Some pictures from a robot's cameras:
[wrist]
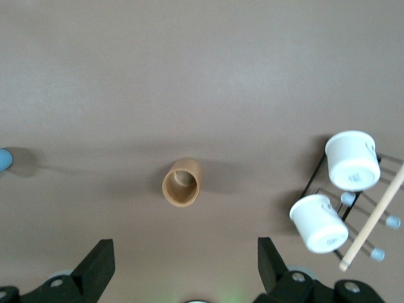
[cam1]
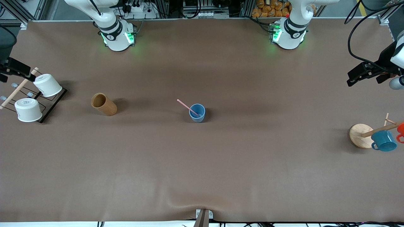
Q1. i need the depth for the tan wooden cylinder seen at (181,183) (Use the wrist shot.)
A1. Maybe 59.2 cm.

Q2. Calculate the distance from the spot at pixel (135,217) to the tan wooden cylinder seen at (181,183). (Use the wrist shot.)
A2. Around 18.2 cm.

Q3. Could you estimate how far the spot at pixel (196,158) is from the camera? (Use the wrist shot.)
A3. The depth is 62.6 cm.

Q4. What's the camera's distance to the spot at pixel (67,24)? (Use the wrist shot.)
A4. The spot at pixel (67,24) sits about 57.2 cm away.

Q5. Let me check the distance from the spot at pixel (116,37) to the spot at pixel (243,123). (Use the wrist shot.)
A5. Roughly 36.5 cm.

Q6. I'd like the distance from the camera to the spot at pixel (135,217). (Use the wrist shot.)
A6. 66.5 cm from the camera.

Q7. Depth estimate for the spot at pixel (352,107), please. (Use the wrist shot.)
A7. 58.4 cm, roughly.

